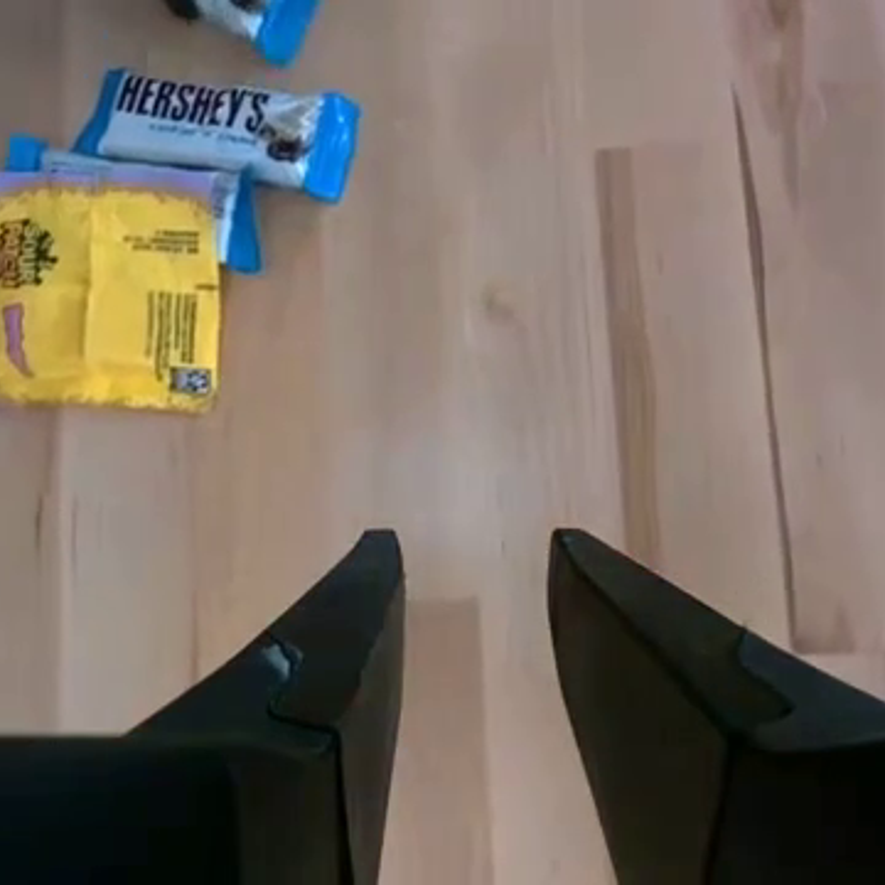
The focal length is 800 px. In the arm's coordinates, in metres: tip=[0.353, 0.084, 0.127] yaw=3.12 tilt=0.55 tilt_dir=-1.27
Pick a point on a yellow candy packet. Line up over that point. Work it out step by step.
Yellow candy packet: at (104, 271)
Going straight down, the gripper lands at: (539, 572)
Error right in the image: about -0.132 m
Error up in the image: about 0.093 m
Image right, in the arm's axes = (cos(yaw), sin(yaw)) = (cos(3.12), sin(3.12)) = (-1.000, 0.022)
Image up, in the arm's axes = (-sin(yaw), cos(yaw)) = (-0.022, -1.000)
Move = error right * image right + error up * image up = -0.132 * (-1.000, 0.022) + 0.093 * (-0.022, -1.000) = (0.130, -0.096) m
Goal = tip + move = (0.353, 0.084) + (0.130, -0.096) = (0.483, -0.012) m
Length of the move = sqrt(0.130^2 + (-0.096)^2) = 0.162 m
Already lined up (within 0.02 m)? 0.162 >= 0.02, so no
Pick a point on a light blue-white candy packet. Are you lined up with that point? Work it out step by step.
Light blue-white candy packet: at (222, 188)
Going straight down, the gripper lands at: (539, 572)
Error right in the image: about -0.095 m
Error up in the image: about 0.118 m
Image right, in the arm's axes = (cos(yaw), sin(yaw)) = (cos(3.12), sin(3.12)) = (-1.000, 0.022)
Image up, in the arm's axes = (-sin(yaw), cos(yaw)) = (-0.022, -1.000)
Move = error right * image right + error up * image up = -0.095 * (-1.000, 0.022) + 0.118 * (-0.022, -1.000) = (0.092, -0.120) m
Goal = tip + move = (0.353, 0.084) + (0.092, -0.120) = (0.445, -0.036) m
Length of the move = sqrt(0.092^2 + (-0.120)^2) = 0.151 m
Lined up (within 0.02 m)? 0.151 >= 0.02, so no
